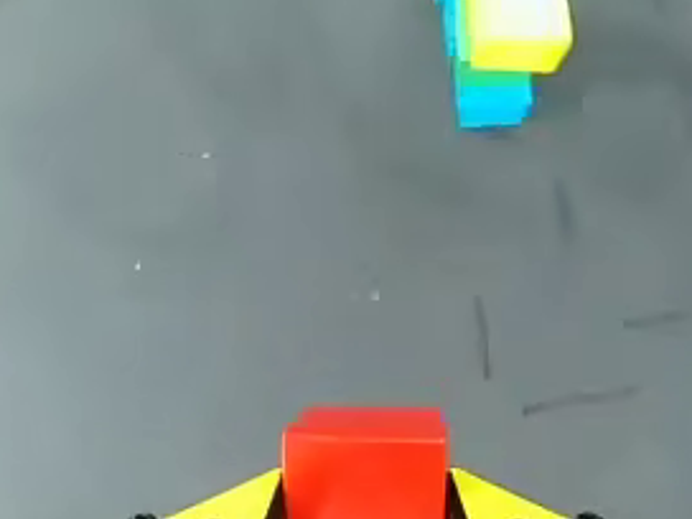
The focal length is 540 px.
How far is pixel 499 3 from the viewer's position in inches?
6.17

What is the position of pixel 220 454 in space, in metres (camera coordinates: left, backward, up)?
(0.065, -0.256, -0.098)

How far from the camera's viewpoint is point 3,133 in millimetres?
289

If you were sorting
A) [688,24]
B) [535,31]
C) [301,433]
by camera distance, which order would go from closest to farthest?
1. [301,433]
2. [535,31]
3. [688,24]

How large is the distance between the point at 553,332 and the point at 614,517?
0.344ft

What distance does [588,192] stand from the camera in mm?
234

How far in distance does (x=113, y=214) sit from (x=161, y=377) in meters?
0.090

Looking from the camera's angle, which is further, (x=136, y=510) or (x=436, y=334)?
(x=136, y=510)

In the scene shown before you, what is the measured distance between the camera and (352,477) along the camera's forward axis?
99 mm

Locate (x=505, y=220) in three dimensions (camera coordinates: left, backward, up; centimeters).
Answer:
(-7.3, -24.0, 1.9)

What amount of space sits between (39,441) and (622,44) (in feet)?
1.297

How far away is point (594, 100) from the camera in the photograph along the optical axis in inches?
9.27

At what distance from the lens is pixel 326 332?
0.250 meters

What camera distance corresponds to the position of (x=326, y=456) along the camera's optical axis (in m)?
0.100

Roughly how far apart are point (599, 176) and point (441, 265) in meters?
0.088

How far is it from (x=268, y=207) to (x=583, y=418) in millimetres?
182

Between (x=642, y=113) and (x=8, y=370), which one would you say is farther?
(x=8, y=370)

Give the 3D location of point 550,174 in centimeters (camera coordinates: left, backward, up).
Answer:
(-9.5, -23.8, 4.1)

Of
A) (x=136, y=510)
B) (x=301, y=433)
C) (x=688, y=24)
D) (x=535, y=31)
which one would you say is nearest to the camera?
(x=301, y=433)

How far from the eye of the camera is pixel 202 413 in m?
0.258

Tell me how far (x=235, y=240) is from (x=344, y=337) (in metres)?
0.071

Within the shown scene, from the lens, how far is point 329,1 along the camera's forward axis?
25.9cm
